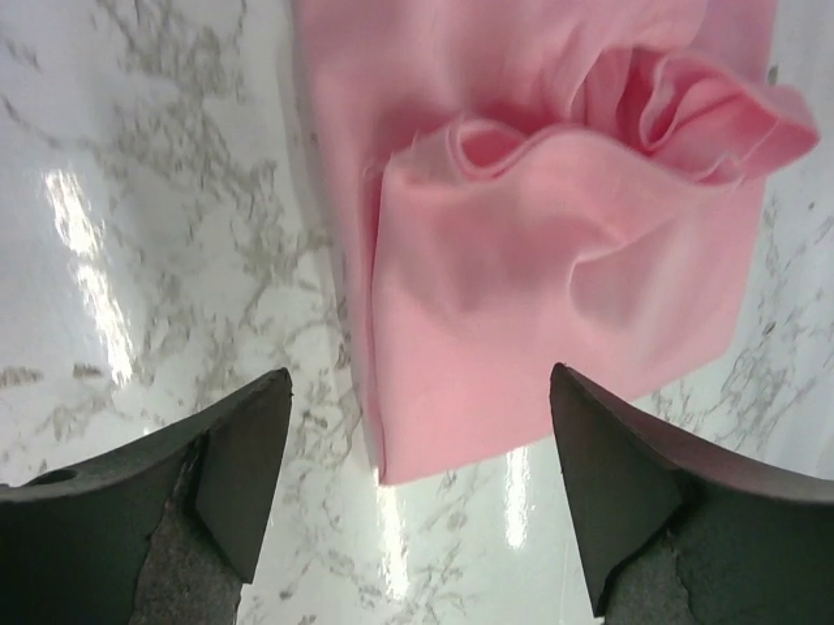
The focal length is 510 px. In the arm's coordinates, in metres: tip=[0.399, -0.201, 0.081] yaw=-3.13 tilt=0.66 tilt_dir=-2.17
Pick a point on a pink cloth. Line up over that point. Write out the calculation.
Pink cloth: at (545, 166)
Going straight down, the gripper lands at: (362, 319)
Offset right in the image ≈ 0.061 m
Offset up in the image ≈ 0.056 m
Image right, in the arm's axes = (cos(yaw), sin(yaw)) = (cos(-3.13), sin(-3.13)) = (-1.000, -0.012)
Image up, in the arm's axes = (-sin(yaw), cos(yaw)) = (0.012, -1.000)
Move = offset right * image right + offset up * image up = 0.061 * (-1.000, -0.012) + 0.056 * (0.012, -1.000) = (-0.060, -0.057) m
New position = tip + move = (0.399, -0.201) + (-0.060, -0.057) = (0.339, -0.258) m
Distance to move = sqrt((-0.060)^2 + (-0.057)^2) = 0.083 m
Lined up already (within 0.02 m)? 0.083 >= 0.02, so no
